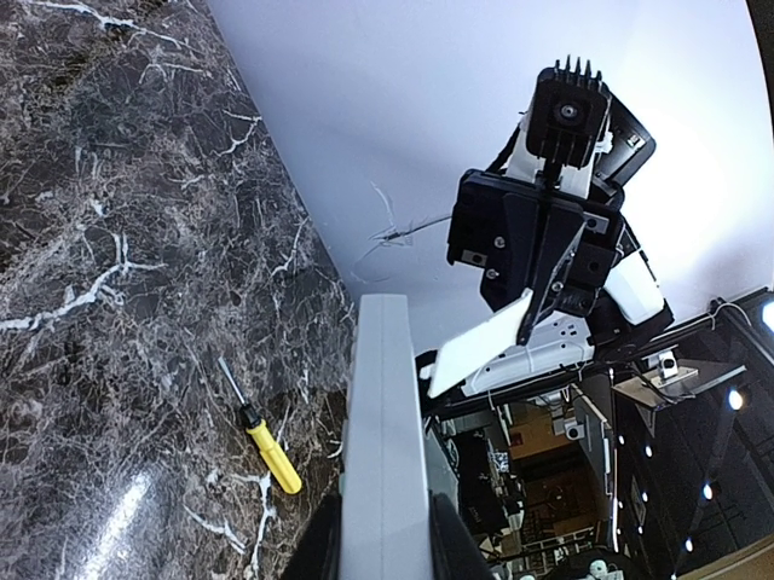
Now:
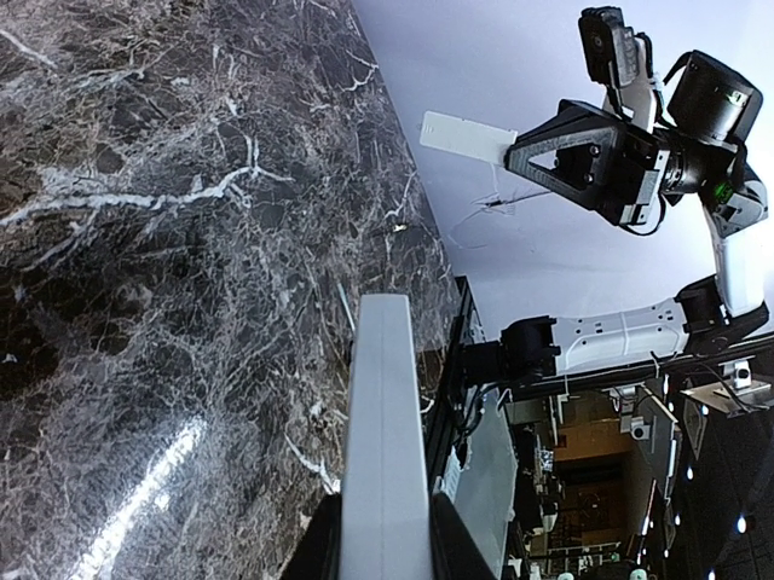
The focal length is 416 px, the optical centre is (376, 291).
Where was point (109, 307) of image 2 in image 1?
[7, 424]
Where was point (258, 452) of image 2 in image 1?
[159, 525]
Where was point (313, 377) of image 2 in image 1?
[205, 449]
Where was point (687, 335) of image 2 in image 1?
[592, 347]
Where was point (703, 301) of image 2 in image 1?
[606, 311]
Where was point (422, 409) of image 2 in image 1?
[332, 452]
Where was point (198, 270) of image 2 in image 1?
[80, 375]
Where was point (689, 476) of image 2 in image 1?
[649, 454]
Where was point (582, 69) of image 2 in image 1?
[466, 94]
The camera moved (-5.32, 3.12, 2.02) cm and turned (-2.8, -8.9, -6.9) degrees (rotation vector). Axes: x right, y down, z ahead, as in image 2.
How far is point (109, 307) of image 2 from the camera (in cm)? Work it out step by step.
Match in image 1: (7, 424)
Lens distortion: too large to triangulate
Estimated depth ≈ 15.5 cm
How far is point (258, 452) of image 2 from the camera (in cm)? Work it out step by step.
Match in image 1: (159, 525)
Lens distortion: too large to triangulate
Estimated depth ≈ 22.1 cm
